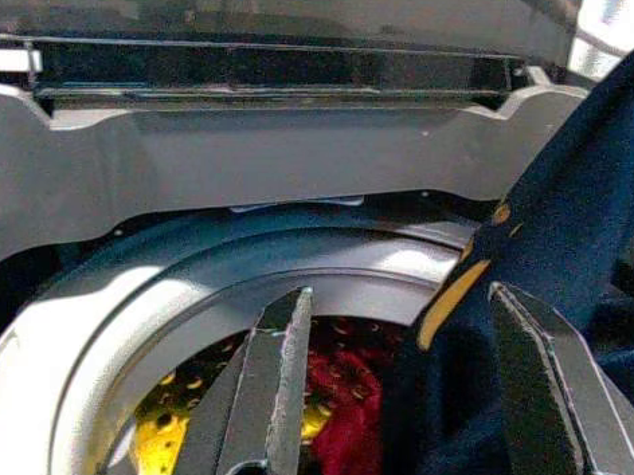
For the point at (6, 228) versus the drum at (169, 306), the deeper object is the drum at (169, 306).
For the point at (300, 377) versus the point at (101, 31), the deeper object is the point at (101, 31).
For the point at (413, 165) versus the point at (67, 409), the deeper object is the point at (413, 165).
